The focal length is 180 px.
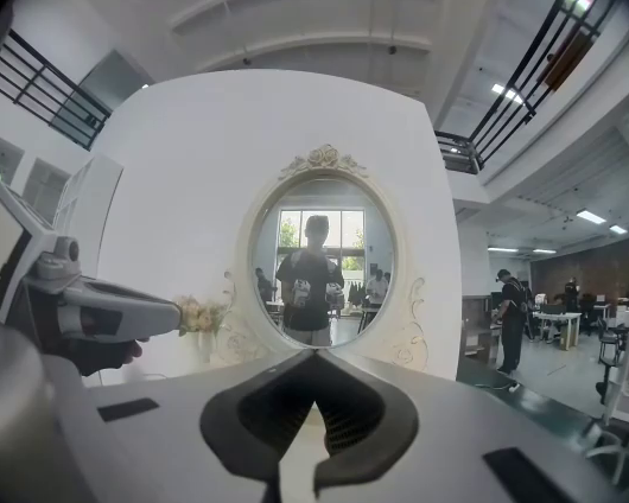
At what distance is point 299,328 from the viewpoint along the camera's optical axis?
1.725ft

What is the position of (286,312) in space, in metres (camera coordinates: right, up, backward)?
(-0.088, -0.192, -0.539)

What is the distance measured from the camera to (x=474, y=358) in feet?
7.630

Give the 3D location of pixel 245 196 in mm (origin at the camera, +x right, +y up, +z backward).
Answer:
(-248, 199, -608)

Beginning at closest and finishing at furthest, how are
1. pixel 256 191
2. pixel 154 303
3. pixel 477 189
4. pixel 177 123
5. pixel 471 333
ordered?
pixel 154 303, pixel 256 191, pixel 177 123, pixel 477 189, pixel 471 333

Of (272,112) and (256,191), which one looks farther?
(272,112)

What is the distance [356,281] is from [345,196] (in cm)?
29.2

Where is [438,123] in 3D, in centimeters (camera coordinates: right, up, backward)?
(280.9, 297.0, -312.8)

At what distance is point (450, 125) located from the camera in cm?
302.8

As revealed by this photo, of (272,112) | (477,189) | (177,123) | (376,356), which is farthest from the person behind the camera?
(477,189)

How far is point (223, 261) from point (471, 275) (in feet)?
13.907

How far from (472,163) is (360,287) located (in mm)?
3429

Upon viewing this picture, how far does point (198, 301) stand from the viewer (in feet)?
1.775

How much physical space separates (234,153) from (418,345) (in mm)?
956

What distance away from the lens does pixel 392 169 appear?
0.578m

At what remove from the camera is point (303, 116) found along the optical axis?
0.674 meters

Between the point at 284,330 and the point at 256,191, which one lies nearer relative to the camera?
the point at 284,330

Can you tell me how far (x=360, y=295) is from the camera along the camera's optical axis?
52.5 centimetres

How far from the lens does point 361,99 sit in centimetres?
68.9

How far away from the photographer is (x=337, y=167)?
0.575m

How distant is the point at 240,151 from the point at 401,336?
885mm

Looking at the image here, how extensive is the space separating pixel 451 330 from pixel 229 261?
0.768 m

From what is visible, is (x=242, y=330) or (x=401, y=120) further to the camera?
(x=401, y=120)
